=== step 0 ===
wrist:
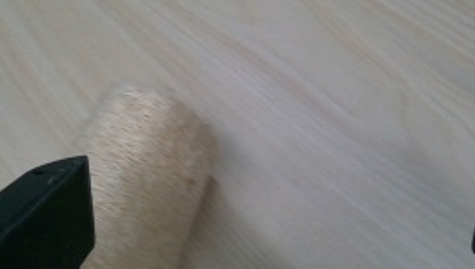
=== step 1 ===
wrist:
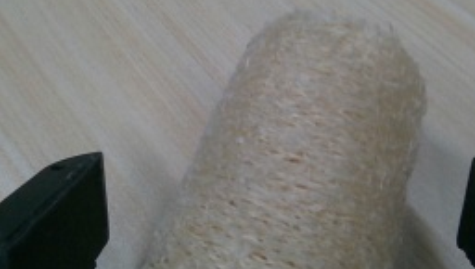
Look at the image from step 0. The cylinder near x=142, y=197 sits one hundred twenty millimetres from the camera.
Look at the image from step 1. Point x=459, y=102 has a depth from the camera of one hundred twenty-four millimetres.
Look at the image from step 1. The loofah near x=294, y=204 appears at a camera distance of seventy millimetres.
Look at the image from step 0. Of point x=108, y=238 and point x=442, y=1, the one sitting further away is point x=442, y=1.
